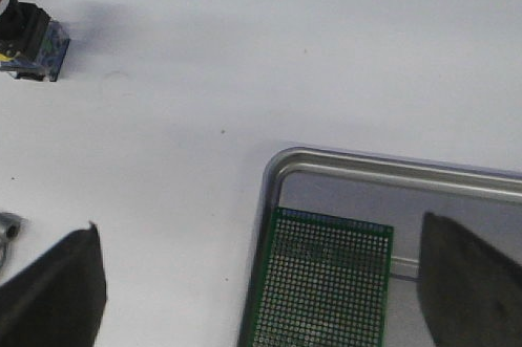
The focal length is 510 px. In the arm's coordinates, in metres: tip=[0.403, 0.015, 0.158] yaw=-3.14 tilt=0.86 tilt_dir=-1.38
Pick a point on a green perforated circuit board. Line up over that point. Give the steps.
Green perforated circuit board: pixel (322, 295)
Where the gripper would land: (325, 325)
Gap right in the image ≈ 0.000 m
Gap up in the image ≈ 0.013 m
Image right, in the arm's axes = (cos(yaw), sin(yaw)) = (cos(-3.14), sin(-3.14)) = (-1.000, -0.002)
Image up, in the arm's axes = (-sin(yaw), cos(yaw)) = (0.002, -1.000)
Move = gap right × image right + gap up × image up = 0.000 × (-1.000, -0.002) + 0.013 × (0.002, -1.000) = (0.000, -0.013) m
Goal = tip + move = (0.403, 0.015) + (0.000, -0.013) = (0.403, 0.002) m
Length of the move = √(0.000² + (-0.013)²) = 0.013 m
Lined up before the move (within 0.02 m)? 0.013 < 0.02, so yes
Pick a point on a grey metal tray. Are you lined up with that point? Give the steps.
Grey metal tray: pixel (422, 178)
Where the gripper would land: (325, 325)
Gap right in the image ≈ 0.054 m
Gap up in the image ≈ 0.066 m
Image right, in the arm's axes = (cos(yaw), sin(yaw)) = (cos(-3.14), sin(-3.14)) = (-1.000, -0.002)
Image up, in the arm's axes = (-sin(yaw), cos(yaw)) = (0.002, -1.000)
Move = gap right × image right + gap up × image up = 0.054 × (-1.000, -0.002) + 0.066 × (0.002, -1.000) = (-0.054, -0.066) m
Goal = tip + move = (0.403, 0.015) + (-0.054, -0.066) = (0.349, -0.051) m
Length of the move = √((-0.054)² + (-0.066)²) = 0.085 m
Lined up (within 0.02 m)? 0.085 ≥ 0.02, so no
